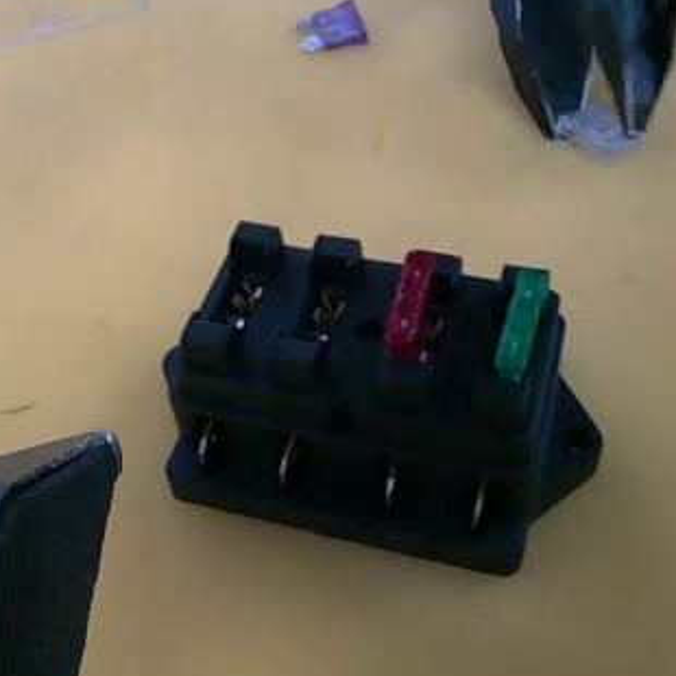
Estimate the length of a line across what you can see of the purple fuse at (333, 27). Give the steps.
True size ≈ 1.9 cm
Edge pixels: (300, 36), (363, 20)
Size in the image = √((363 - 300)² + (36 - 20)²) = 65 px
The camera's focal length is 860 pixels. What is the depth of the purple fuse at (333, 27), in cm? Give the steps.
Depth = focal length × true size / size in the image = 860 × 1.9 / 65 = 25.1 cm
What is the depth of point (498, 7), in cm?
21.5
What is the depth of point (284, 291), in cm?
15.2
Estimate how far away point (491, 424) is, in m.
0.131
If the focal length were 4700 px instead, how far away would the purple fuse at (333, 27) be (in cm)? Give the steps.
Depth = focal length × true size / size in the image = 4700 × 1.9 / 65 = 137.4 cm
